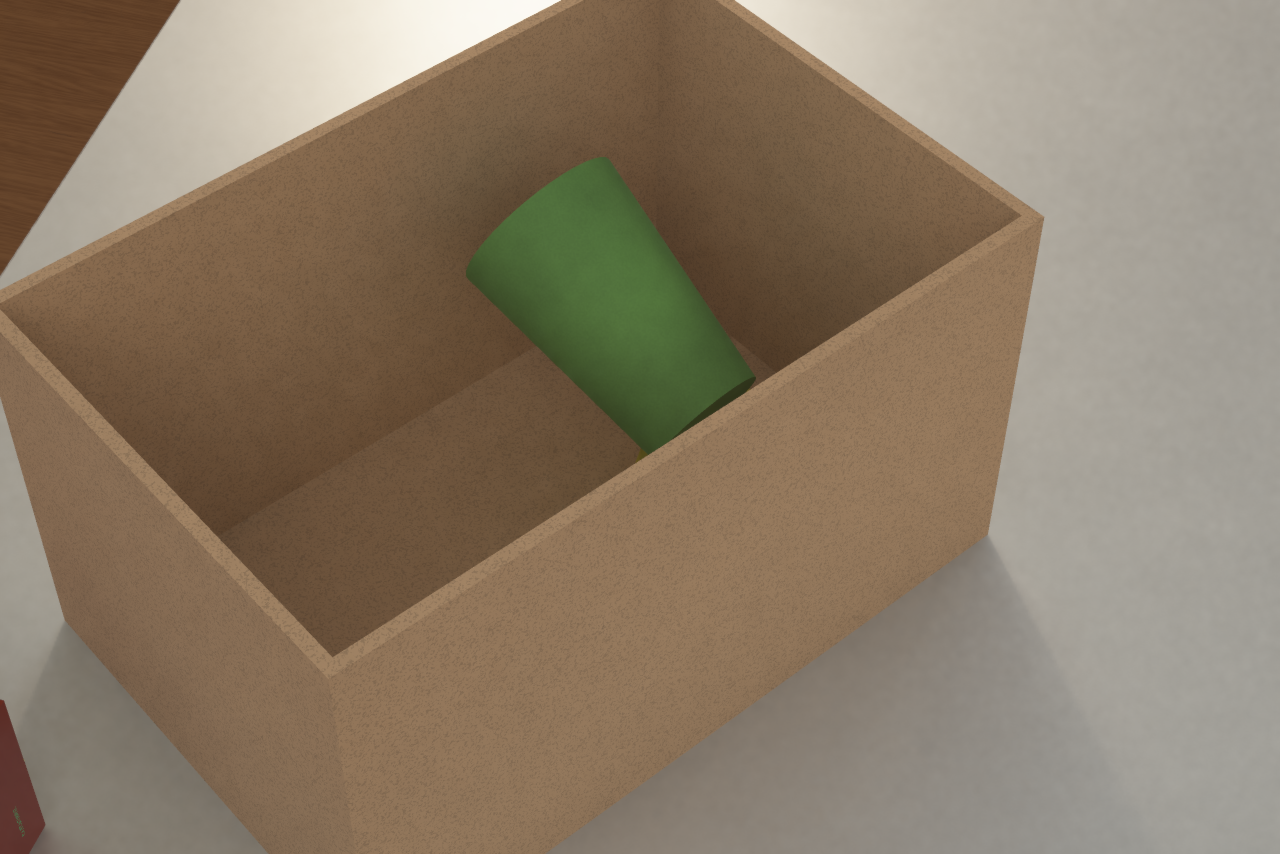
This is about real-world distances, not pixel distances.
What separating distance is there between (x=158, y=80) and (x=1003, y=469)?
449mm

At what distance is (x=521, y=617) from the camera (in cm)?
72.4

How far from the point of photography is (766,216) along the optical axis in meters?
0.930

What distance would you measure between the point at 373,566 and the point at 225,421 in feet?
0.269

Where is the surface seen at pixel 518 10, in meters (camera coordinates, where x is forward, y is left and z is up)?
(1.153, 0.060, 0.205)

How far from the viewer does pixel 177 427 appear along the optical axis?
0.869m

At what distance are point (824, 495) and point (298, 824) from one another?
21.0 centimetres

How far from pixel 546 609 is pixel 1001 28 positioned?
1.725 feet

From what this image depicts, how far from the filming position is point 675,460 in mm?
731

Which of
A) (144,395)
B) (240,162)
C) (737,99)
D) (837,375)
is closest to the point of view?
(837,375)

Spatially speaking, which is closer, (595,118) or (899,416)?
(899,416)

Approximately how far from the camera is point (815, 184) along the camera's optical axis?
35.14 inches

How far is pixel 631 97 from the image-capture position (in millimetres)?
938

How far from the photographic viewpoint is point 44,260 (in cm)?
103.2

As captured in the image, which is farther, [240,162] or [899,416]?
[240,162]

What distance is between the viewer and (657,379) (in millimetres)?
841

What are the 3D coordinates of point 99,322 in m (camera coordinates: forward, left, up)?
(0.810, 0.186, 0.036)
